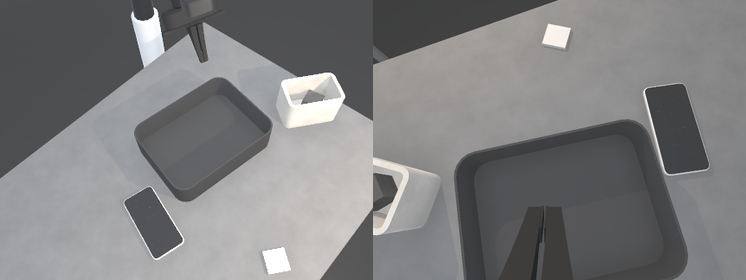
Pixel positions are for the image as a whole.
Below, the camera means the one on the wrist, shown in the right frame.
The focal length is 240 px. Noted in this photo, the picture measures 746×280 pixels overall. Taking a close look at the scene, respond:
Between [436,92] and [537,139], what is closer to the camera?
[537,139]

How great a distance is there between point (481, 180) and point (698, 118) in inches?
15.44

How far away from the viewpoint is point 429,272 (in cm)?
37.2

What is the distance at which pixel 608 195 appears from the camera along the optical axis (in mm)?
393

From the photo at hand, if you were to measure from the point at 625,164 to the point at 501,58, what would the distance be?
12.04 inches

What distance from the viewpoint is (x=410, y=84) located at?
17.93 inches

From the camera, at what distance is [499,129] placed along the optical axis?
1.407ft

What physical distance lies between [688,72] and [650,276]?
355 millimetres

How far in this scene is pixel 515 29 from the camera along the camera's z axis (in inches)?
18.98

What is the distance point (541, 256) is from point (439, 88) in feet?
1.15

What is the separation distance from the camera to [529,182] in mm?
400

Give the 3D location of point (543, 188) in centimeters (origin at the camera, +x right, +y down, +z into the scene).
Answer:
(-2.7, 8.0, 39.8)

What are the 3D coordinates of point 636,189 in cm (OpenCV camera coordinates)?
(12.7, 8.2, 39.4)

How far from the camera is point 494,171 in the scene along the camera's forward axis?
0.41 m

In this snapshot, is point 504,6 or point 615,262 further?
point 504,6

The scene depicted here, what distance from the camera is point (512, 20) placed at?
0.49 metres

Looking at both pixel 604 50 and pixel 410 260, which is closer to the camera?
pixel 410 260
